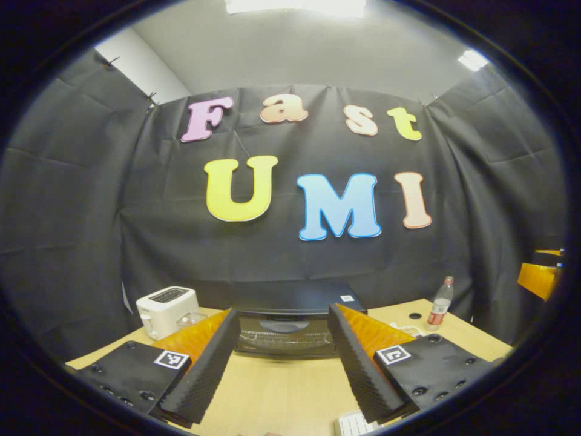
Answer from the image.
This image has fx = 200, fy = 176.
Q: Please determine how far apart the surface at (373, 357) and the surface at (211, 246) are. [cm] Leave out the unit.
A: 83.0
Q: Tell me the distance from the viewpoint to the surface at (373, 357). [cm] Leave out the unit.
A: 6.2
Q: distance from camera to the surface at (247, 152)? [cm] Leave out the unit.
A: 89.6
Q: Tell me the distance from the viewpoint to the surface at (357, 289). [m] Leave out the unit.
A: 0.769
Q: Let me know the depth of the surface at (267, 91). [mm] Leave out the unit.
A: 1010
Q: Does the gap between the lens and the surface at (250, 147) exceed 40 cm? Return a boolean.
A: true
